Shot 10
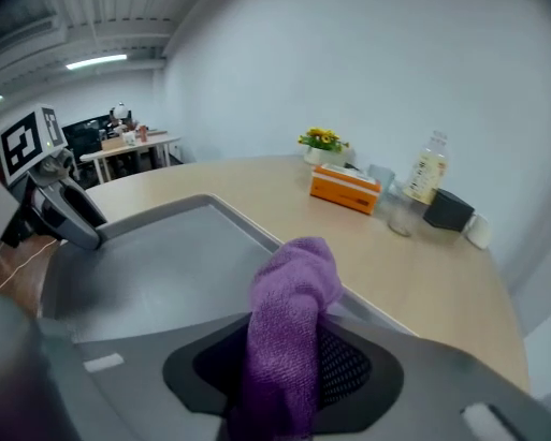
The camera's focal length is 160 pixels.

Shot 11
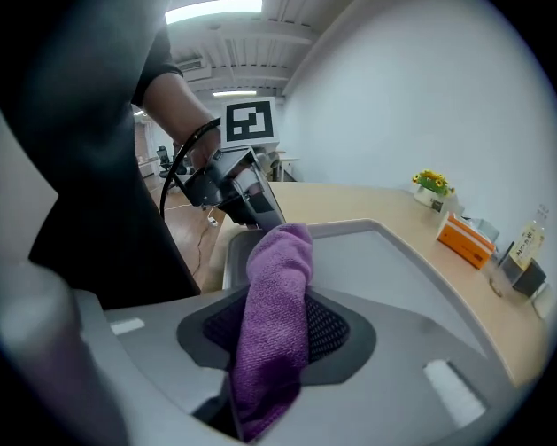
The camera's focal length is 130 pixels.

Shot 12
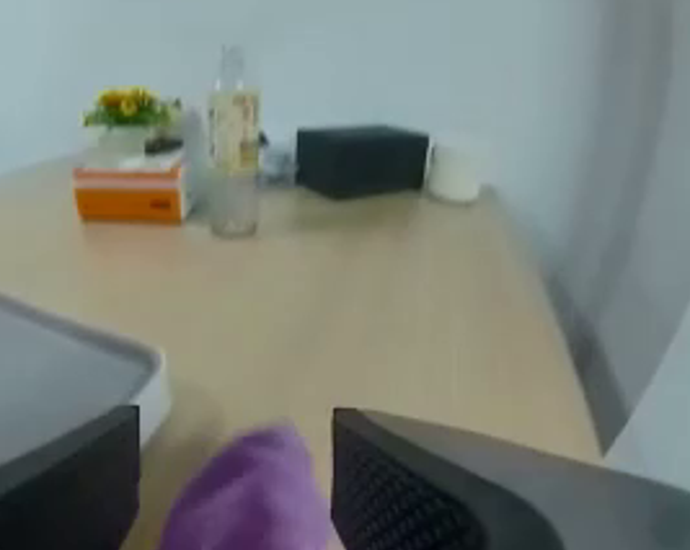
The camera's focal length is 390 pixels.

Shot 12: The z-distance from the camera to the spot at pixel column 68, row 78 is 86 centimeters.
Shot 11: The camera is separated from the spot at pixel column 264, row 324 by 7 centimeters.
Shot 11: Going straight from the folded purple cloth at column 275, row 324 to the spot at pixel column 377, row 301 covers 12 centimeters.
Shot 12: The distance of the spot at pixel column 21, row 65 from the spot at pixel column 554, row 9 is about 150 centimeters.
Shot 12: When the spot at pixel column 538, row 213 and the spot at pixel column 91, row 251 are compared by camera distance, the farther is the spot at pixel column 538, row 213.
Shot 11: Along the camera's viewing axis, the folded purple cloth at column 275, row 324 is 7 centimeters out.
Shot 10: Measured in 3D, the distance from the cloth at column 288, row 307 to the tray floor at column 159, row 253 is 17 centimeters.
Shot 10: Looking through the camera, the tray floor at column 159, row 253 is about 17 centimeters away.
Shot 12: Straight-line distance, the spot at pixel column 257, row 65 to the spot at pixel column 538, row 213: 68 centimeters.
